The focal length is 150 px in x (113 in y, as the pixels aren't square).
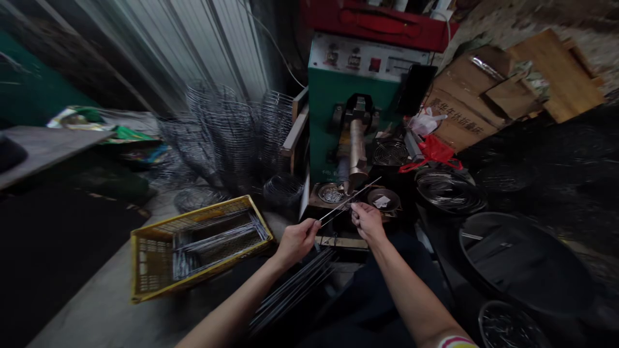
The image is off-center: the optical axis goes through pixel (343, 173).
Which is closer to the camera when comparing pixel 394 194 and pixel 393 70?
pixel 393 70

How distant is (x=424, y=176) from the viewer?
0.86 metres

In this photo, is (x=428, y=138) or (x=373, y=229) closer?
(x=373, y=229)

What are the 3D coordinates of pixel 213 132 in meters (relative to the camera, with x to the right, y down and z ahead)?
(-0.598, -0.250, 0.698)

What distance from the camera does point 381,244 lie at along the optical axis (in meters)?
0.34

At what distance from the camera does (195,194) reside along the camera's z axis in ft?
3.15

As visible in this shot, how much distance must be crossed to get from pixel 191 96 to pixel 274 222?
3.287ft

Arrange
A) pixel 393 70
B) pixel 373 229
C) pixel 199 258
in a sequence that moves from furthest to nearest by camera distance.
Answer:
1. pixel 199 258
2. pixel 393 70
3. pixel 373 229

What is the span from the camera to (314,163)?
85.4 cm

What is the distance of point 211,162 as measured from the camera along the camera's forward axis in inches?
35.56

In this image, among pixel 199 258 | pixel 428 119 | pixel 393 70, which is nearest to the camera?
pixel 393 70

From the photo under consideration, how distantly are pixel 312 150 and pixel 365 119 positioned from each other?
0.36m

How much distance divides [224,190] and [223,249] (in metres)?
0.47

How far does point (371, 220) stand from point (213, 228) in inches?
43.22

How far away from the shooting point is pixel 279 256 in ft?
0.95

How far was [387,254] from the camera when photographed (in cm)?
32.3

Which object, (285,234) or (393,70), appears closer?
(285,234)

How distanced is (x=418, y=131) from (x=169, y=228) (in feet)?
4.66

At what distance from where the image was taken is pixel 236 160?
2.988 feet

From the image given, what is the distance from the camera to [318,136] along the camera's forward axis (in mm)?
653

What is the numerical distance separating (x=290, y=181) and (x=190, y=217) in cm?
56.5

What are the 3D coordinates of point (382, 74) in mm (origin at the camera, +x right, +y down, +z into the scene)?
(117, -386, 445)

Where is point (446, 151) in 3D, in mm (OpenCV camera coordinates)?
(610, -170, 897)
